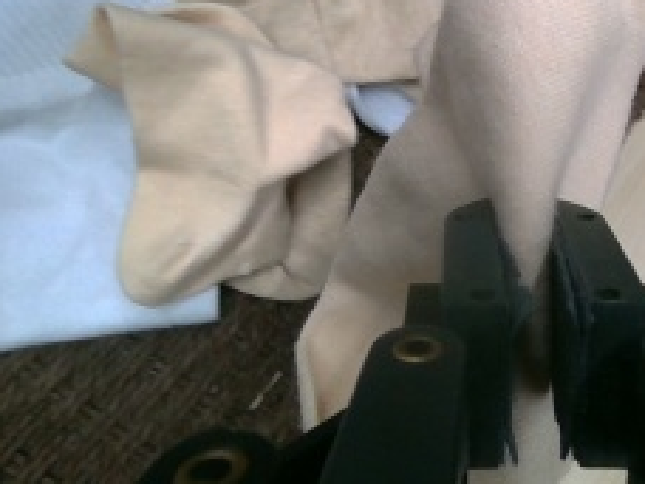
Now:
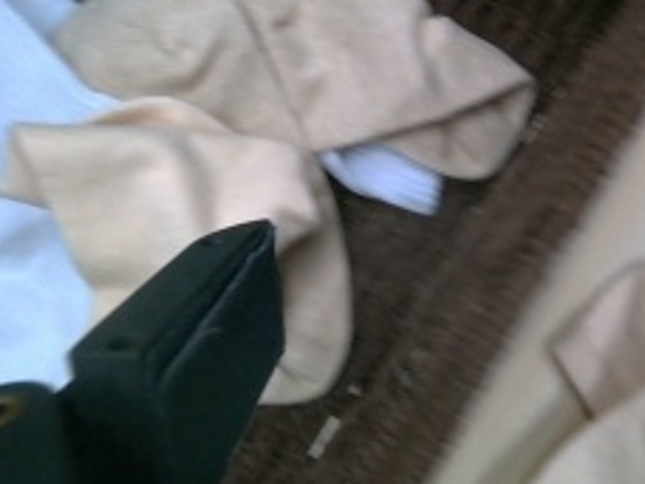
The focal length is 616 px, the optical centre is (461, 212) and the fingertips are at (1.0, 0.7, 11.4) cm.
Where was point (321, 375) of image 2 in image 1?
[318, 280]
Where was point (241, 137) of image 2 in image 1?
[288, 56]
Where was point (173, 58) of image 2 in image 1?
out of view
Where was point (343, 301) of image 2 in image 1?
[342, 219]
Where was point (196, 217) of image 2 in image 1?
[254, 119]
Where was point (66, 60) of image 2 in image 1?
out of view
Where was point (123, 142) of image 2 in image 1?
[198, 39]
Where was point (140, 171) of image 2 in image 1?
[207, 68]
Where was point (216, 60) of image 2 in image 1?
out of view
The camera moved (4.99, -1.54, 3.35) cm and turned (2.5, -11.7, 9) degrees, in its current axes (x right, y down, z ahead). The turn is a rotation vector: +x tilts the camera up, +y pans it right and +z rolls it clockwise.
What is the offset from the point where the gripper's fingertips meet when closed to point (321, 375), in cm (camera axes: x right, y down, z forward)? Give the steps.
Same point in image 1: (318, 280)
Lens distortion: small
Without the rotation = (318, 280) rotated by (-2.5, 11.7, -9) degrees = (459, 317)
Shift in x = 459 - 321 = 138 px
Pixels from centre = 459 - 461 = -2 px
Depth = (focal length * move right - pixels from centre * move ahead) / shift = (616 * 4.99 - (-2) * 3.35) / 138 = (3073.84 - (-6.7)) / 138 = 3080.54 / 138 = 22.3 cm
Right of the camera = (x - centre x) * depth / focal length = (321 - 461) * 22.3 / 616 = -5.1 cm
Down from the camera = (y - centre y) * depth / focal length = (375 - 212) * 22.3 / 616 = 5.9 cm
Offset = (right, down, depth) - fingertips = (-5.1, 5.9, 22.3) - (1.0, 0.7, 11.4) = (-6.1, 5.2, 10.9) cm
If I closed now, would that point be between the fingertips? no
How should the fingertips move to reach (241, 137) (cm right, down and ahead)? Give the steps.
Same point in image 1: (288, 56)
Lens distortion: small
Without the rotation = (288, 56) rotated by (-2.5, 11.7, -9) degrees = (400, 108)
Shift in x = 400 - 241 = 159 px
Pixels from centre = 400 - 461 = -61 px
Depth = (focal length * move right - pixels from centre * move ahead) / shift = (616 * 4.99 - (-61) * 3.35) / 159 = (3073.84 - (-204.35)) / 159 = 3278.19 / 159 = 20.6 cm
Right of the camera = (x - centre x) * depth / focal length = (241 - 461) * 20.6 / 616 = -7.4 cm
Down from the camera = (y - centre y) * depth / focal length = (137 - 212) * 20.6 / 616 = -2.5 cm
Offset = (right, down, depth) - fingertips = (-7.4, -2.5, 20.6) - (1.0, 0.7, 11.4) = (-8.4, -3.2, 9.2) cm
If I closed now, would that point be between the fingertips? no
